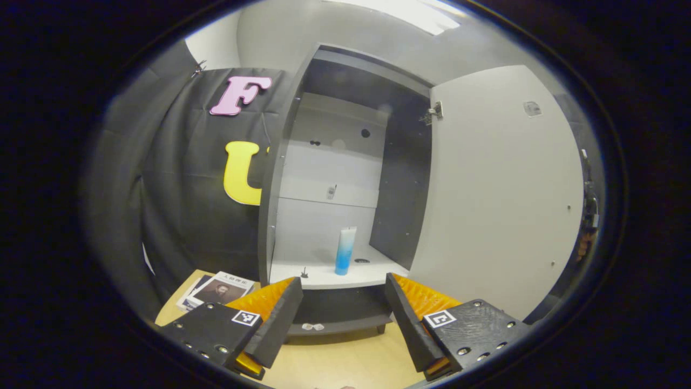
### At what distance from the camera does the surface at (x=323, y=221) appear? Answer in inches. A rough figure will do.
Its depth is about 24 inches.

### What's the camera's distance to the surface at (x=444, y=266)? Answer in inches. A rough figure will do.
Maybe 12 inches.

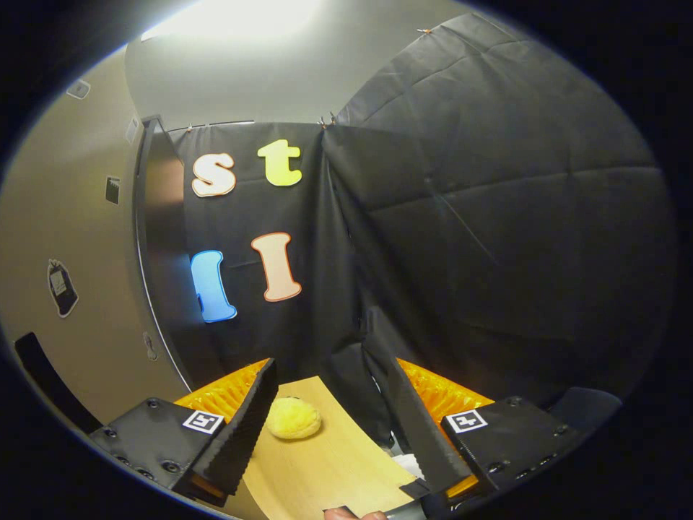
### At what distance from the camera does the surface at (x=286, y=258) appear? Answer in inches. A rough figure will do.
Its depth is about 37 inches.

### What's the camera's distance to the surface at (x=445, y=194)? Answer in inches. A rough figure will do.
Maybe 19 inches.

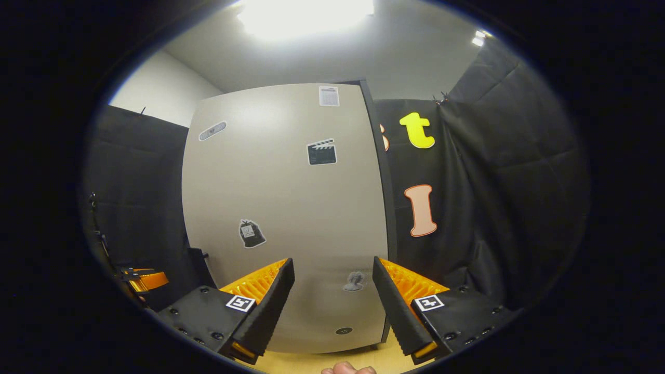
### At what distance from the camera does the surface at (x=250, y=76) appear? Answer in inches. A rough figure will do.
Its depth is about 47 inches.

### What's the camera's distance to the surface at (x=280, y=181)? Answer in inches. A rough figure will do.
Maybe 10 inches.

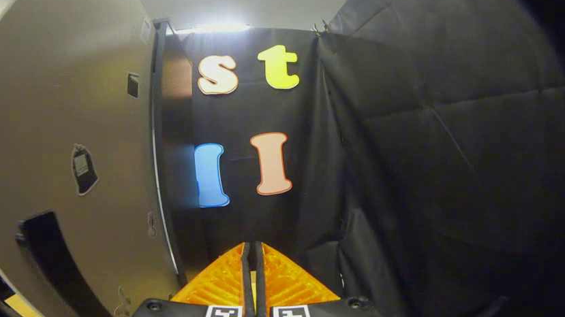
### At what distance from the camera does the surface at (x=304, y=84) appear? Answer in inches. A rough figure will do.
Its depth is about 40 inches.

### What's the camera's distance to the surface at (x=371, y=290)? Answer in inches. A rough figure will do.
Maybe 27 inches.

